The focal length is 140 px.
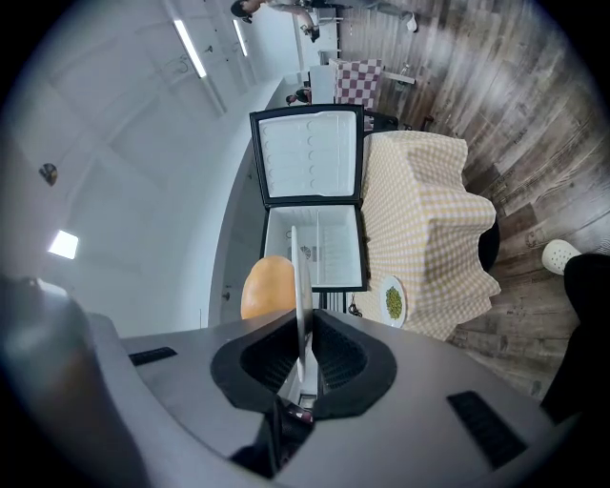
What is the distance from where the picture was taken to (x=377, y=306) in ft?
1.602

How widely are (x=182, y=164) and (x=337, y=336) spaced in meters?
3.595

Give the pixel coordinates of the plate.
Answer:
[298, 287]

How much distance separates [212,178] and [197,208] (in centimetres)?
55.1

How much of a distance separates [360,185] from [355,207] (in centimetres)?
11.9

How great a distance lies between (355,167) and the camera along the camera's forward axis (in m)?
0.538

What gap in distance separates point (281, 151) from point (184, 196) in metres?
2.388

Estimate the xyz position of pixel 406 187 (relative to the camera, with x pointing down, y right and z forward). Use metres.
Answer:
(-0.134, 0.253, 0.305)

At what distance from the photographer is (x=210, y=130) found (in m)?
2.531

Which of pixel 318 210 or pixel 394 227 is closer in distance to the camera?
pixel 394 227

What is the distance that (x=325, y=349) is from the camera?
8.5 cm

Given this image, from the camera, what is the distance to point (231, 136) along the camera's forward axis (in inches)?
91.95

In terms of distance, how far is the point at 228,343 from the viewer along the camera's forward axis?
2.15 inches

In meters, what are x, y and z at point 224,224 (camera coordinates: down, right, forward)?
(-0.210, -1.027, 1.689)

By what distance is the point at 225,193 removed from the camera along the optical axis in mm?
1821

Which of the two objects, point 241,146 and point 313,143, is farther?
point 241,146

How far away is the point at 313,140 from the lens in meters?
0.522

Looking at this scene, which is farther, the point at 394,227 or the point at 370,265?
the point at 370,265
